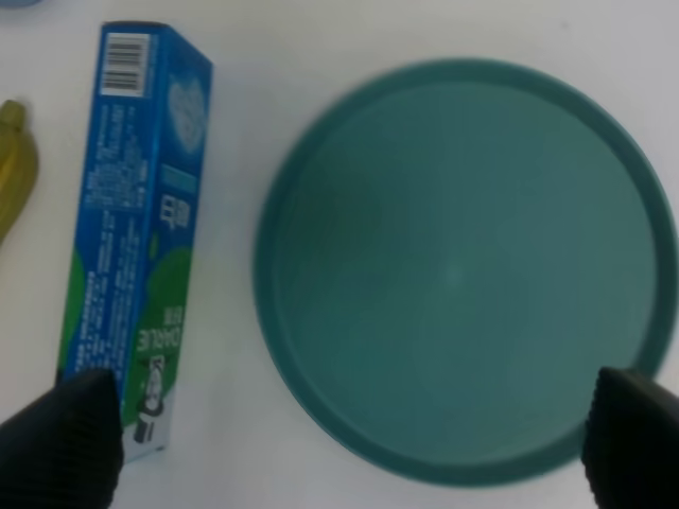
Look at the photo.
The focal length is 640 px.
gap fingertips the plate @ [455, 277] - 24.5 cm
the box @ [132, 229] L/R of the gripper - Left
the box @ [132, 229] axial distance ahead of gripper - 22.5 cm
